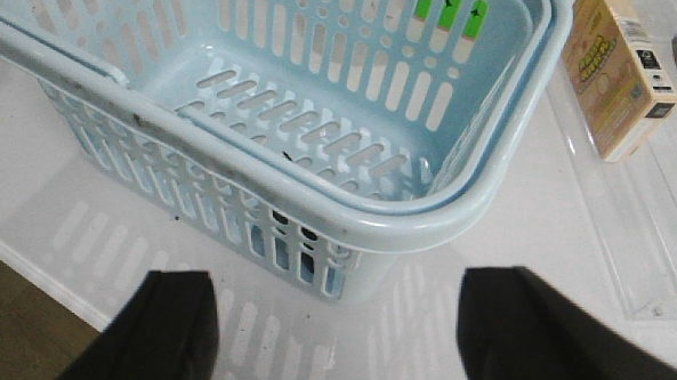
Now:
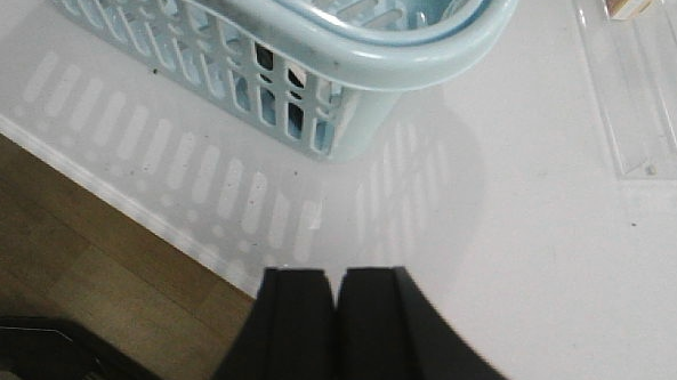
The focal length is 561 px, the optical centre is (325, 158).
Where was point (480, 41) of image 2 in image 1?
[474, 209]
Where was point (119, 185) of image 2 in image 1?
hidden
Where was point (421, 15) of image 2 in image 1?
[424, 160]
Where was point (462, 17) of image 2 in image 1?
[459, 185]
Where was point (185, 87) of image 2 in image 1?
[204, 232]
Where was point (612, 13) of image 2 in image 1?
[603, 156]
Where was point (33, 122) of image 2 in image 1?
[60, 269]
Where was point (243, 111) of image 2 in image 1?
[258, 256]
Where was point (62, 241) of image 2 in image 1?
hidden
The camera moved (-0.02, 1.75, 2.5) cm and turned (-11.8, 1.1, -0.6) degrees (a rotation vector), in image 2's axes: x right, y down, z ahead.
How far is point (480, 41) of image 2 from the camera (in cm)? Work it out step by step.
In image 1: (474, 209)
Lens distortion: small
Without the rotation = (474, 209) rotated by (11.8, -1.1, 0.6) degrees = (463, 95)
Parallax in y = 95 - 41 = 54 px
Pixels from centre = 95 - 158 = -63 px
Depth = (focal length × move down - pixels from centre × move ahead) / parallax = (561 × 1.75 - (-63) × 2.5) / 54 = (981.75 - (-157.5)) / 54 = 1139.25 / 54 = 21.1 cm
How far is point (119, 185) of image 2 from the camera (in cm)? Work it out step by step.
In image 1: hidden, so can't triangulate
Depth ≈ 37.0 cm
